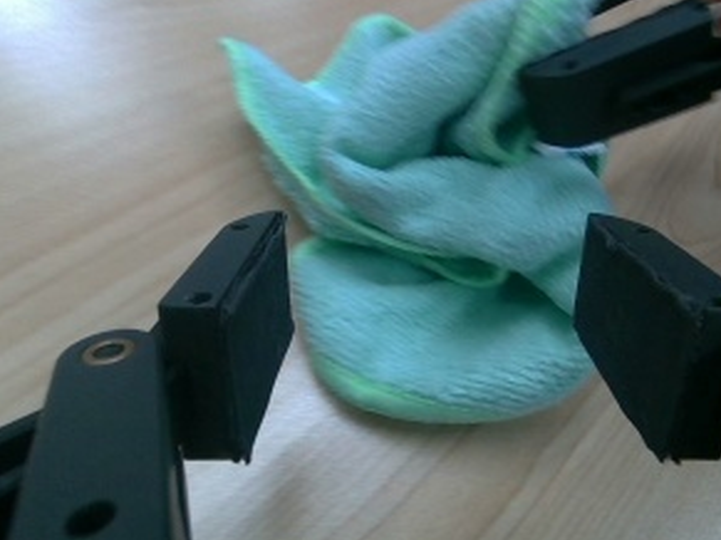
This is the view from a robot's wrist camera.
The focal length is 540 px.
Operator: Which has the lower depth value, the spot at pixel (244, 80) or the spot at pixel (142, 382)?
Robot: The spot at pixel (142, 382)
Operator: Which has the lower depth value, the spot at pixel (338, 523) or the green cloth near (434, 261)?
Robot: The spot at pixel (338, 523)
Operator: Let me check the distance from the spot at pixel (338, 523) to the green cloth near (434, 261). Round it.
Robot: Approximately 7 cm
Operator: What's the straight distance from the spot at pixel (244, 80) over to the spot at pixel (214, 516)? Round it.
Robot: Approximately 13 cm
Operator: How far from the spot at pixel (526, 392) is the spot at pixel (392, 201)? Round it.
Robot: Approximately 6 cm
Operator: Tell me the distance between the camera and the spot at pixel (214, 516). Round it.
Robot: Approximately 13 cm
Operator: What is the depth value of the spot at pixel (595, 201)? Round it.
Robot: Approximately 14 cm
